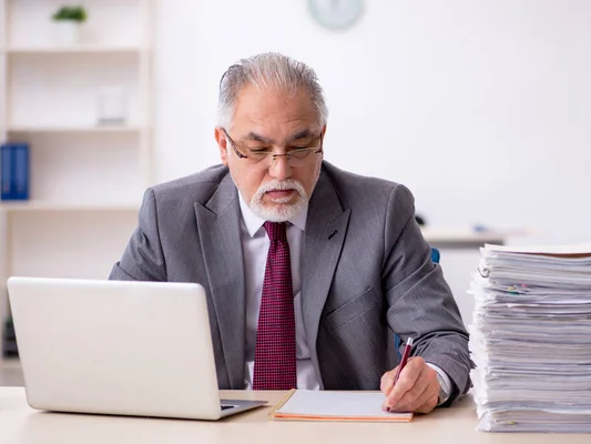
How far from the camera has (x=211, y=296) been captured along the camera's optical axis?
6.99 ft

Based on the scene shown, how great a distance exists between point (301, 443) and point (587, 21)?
4.79m

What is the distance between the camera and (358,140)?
5.74 meters

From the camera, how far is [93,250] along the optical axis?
5822 millimetres

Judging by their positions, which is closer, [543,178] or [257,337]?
[257,337]

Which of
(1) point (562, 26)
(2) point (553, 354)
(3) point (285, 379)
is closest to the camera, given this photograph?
(2) point (553, 354)

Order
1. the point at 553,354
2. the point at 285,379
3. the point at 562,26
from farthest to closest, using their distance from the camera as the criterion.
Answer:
1. the point at 562,26
2. the point at 285,379
3. the point at 553,354

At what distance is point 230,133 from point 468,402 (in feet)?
2.57

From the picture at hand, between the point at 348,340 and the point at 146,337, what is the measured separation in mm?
685

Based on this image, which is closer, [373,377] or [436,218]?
[373,377]

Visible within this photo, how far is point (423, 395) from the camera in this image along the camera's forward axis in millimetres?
1615

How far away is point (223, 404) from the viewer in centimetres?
168

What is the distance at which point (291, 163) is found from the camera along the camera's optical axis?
6.72 feet

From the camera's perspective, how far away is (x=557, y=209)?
5694 millimetres

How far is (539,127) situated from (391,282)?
3800mm

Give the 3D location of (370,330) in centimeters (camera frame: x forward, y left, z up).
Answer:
(211, -17, -24)

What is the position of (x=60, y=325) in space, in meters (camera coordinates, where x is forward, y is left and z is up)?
(1.58, 0.39, -0.17)

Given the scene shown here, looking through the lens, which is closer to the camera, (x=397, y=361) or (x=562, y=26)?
(x=397, y=361)

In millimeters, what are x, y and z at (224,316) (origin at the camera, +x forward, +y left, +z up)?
(2099, 155, -207)

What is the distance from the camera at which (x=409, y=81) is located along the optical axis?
5704 mm

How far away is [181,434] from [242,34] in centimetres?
454

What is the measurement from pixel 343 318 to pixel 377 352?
11 cm

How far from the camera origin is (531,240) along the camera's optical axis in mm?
5673
